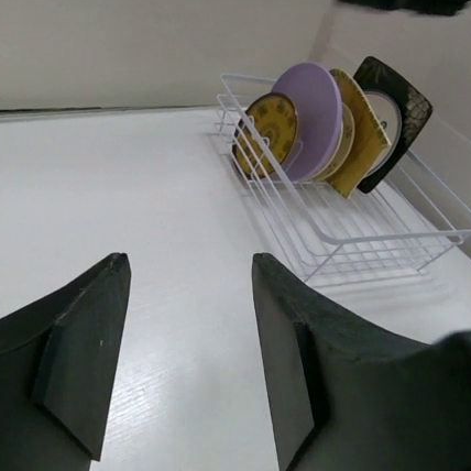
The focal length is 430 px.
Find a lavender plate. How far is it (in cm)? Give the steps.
Location: (308, 85)
Edge pixels: (301, 62), (318, 172)
Span in the image = sqrt((318 - 301)^2 + (172 - 62)^2) = 111 px
Physical span ≈ 18.4 cm
Distance from the camera = focal length * physical span / span in the image = 430 * 18.4 / 111 = 71.3 cm
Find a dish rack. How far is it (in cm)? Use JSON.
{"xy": [414, 212], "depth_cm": 82.9}
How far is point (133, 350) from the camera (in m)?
0.457
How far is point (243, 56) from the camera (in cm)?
90.6
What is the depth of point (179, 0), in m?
0.741
